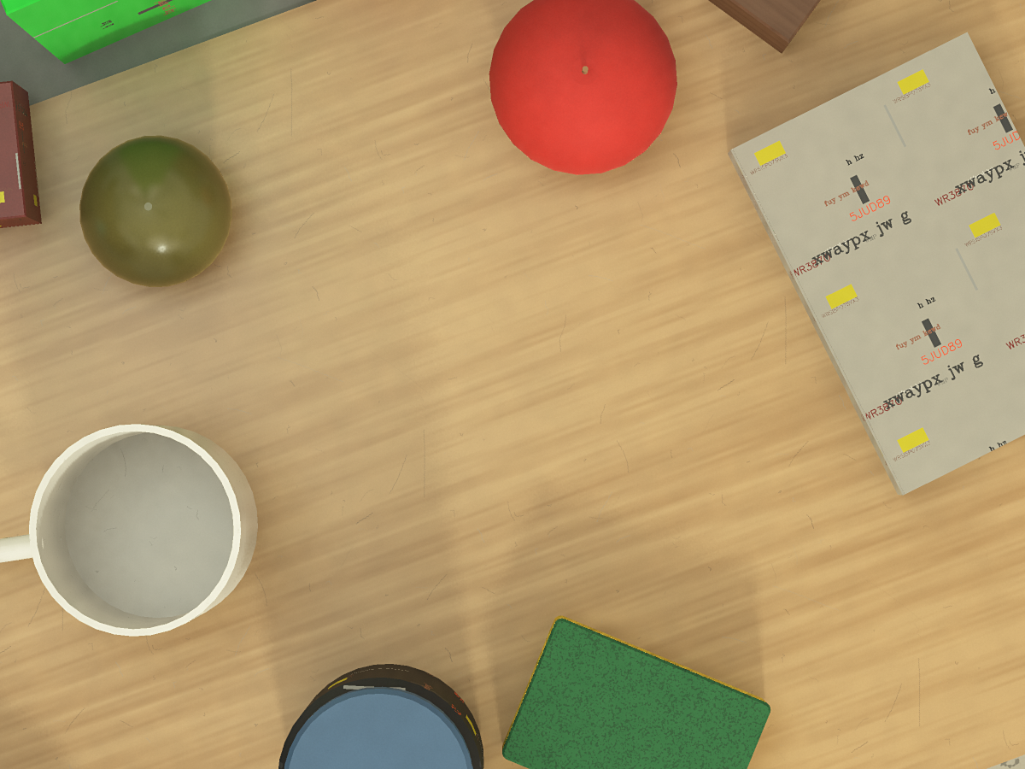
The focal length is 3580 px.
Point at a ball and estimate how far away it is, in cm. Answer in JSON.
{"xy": [155, 211], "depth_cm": 154.3}
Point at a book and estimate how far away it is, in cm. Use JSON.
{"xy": [908, 254], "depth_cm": 158.8}
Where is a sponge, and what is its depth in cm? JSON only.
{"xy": [627, 710], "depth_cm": 157.3}
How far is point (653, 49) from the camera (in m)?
1.547
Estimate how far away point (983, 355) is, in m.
1.587
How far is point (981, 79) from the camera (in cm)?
158.9
